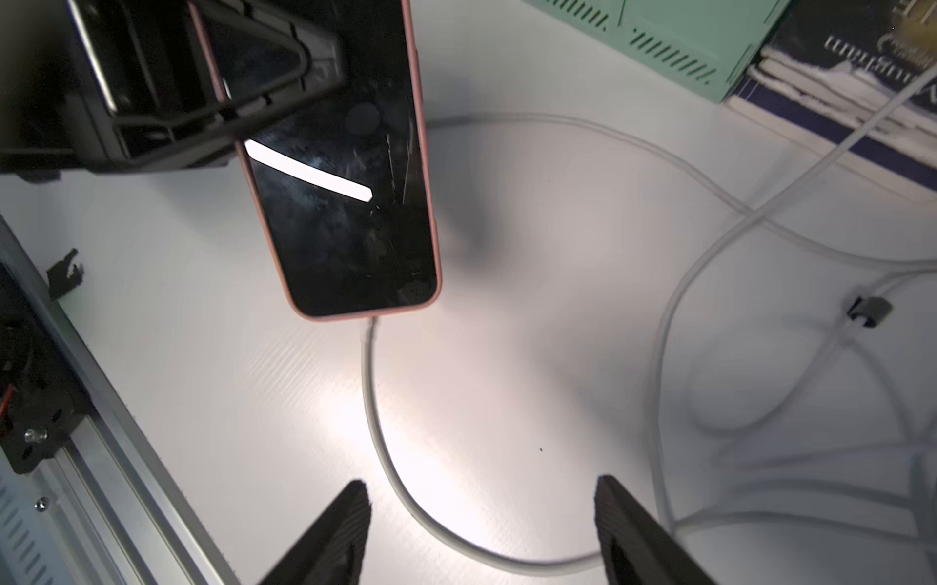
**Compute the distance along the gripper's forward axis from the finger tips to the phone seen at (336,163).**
69 mm.

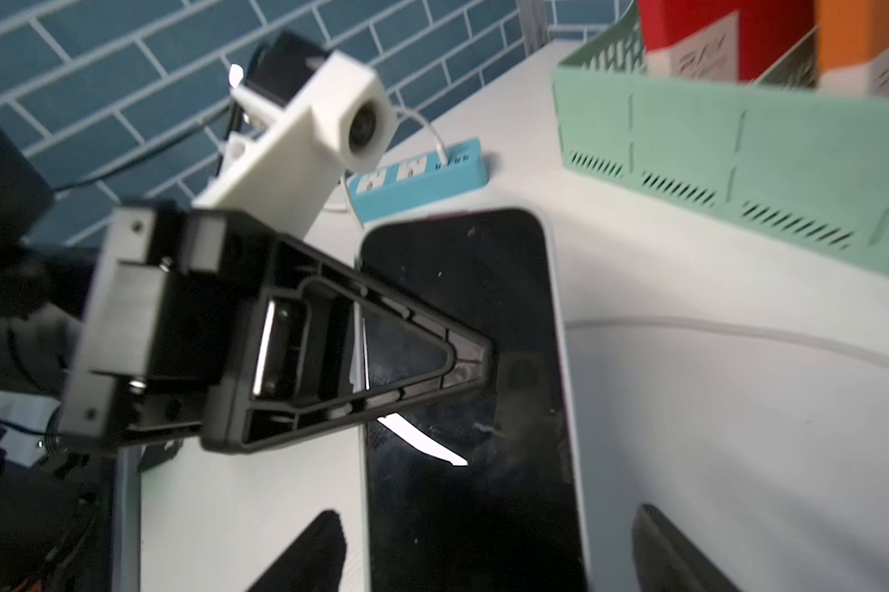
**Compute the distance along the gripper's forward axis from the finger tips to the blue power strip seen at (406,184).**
362 mm.

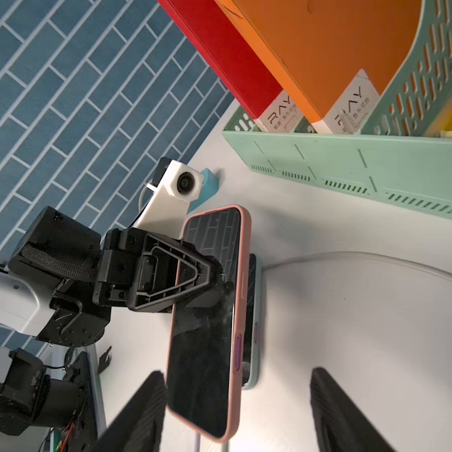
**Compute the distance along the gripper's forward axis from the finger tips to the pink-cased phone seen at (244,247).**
97 mm.

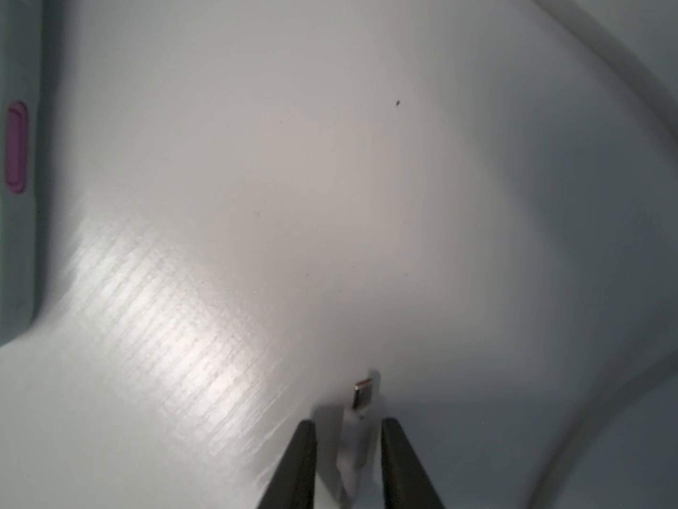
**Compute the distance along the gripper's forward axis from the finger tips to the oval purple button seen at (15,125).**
23 mm.

